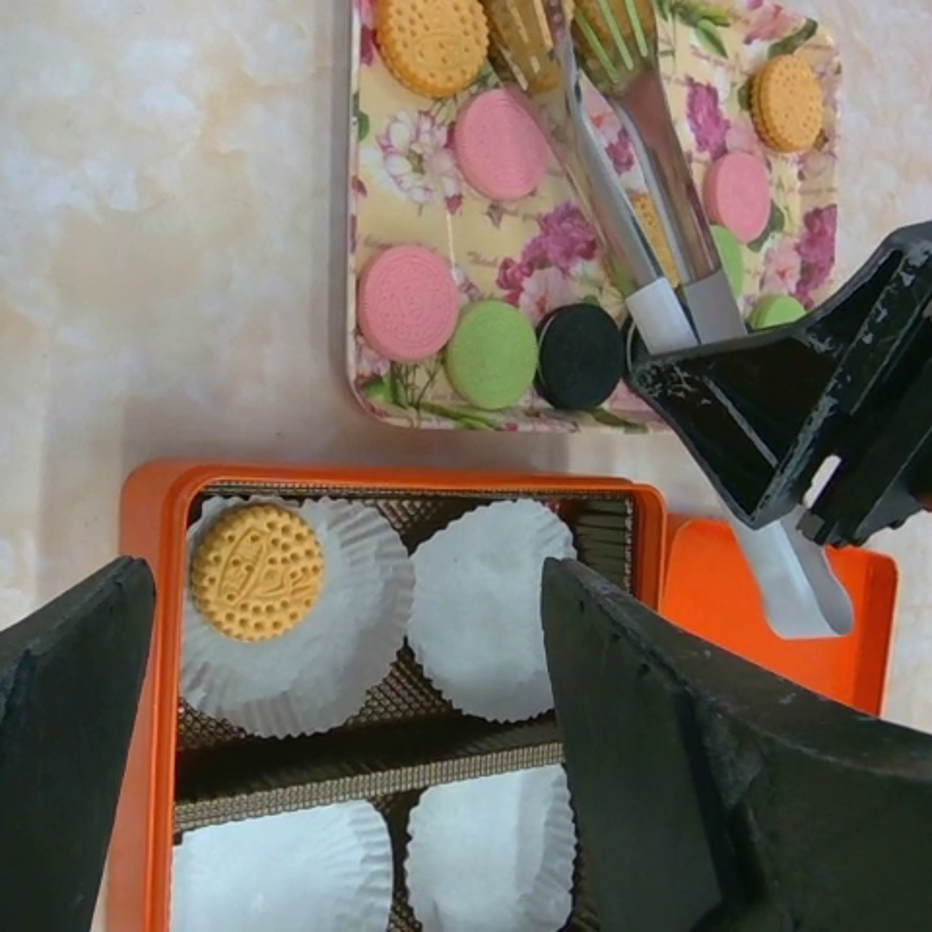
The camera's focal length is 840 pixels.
Should I tell a person facing the camera to turn to their right from the orange cookie at (x=424, y=59) to find the black cookie at (x=585, y=354)?
No.
Viewed from the camera, which direction does the orange cookie at (x=424, y=59) move if it trades places with the black cookie at (x=585, y=354): right or left?
Right.
